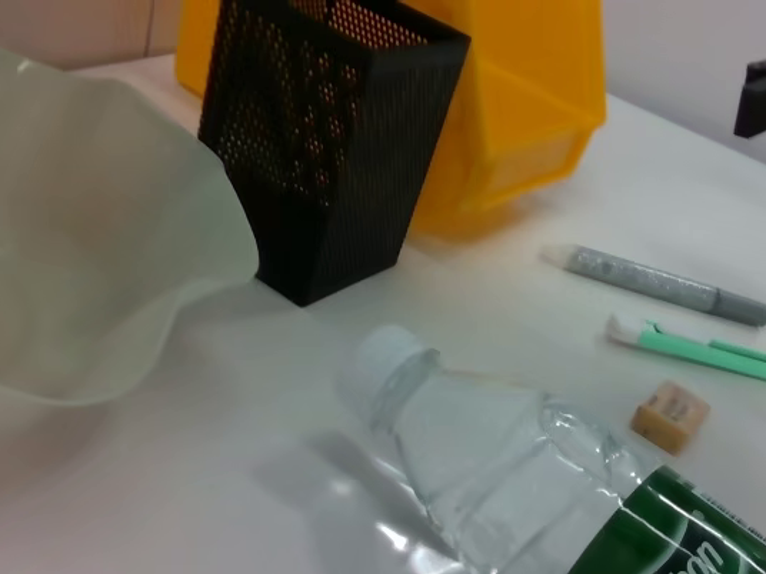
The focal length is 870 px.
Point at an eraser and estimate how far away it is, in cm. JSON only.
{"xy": [669, 413], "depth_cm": 35.5}
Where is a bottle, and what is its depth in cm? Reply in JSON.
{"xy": [585, 529], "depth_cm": 23.0}
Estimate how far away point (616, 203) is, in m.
0.574
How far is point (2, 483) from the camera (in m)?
0.244
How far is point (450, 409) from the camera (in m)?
0.261
